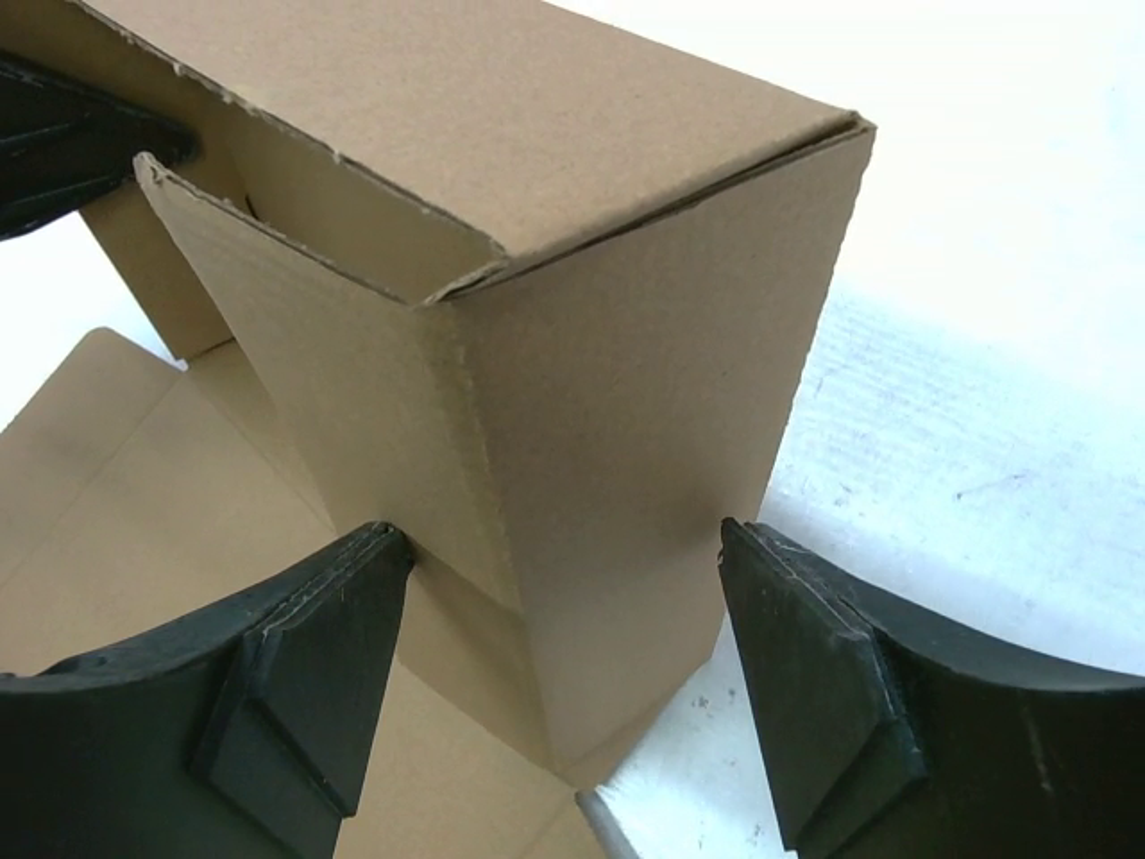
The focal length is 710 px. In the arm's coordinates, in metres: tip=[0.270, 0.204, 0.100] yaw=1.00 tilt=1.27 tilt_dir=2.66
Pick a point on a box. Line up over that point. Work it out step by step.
Box: pixel (507, 246)
Going straight down, the gripper lands at: (554, 515)
Gap right in the picture ≈ 0.021 m (measured in the arm's xy plane; from this camera angle, the point appears left of the landing spot)
Gap up in the picture ≈ 0.006 m
Picture right, in the arm's axes = (cos(yaw), sin(yaw)) = (cos(1.00), sin(1.00)) = (0.540, 0.841)
Picture up, in the arm's axes = (-sin(yaw), cos(yaw)) = (-0.841, 0.540)
Move = gap right × picture right + gap up × picture up = 0.021 × (0.540, 0.841) + 0.006 × (-0.841, 0.540) = (0.006, 0.021) m
Target = tip + move = (0.270, 0.204) + (0.006, 0.021) = (0.276, 0.225) m
Distance to move = √(0.006² + 0.021²) = 0.022 m
Lined up before moving (within 0.02 m)? 0.022 ≥ 0.02, so no
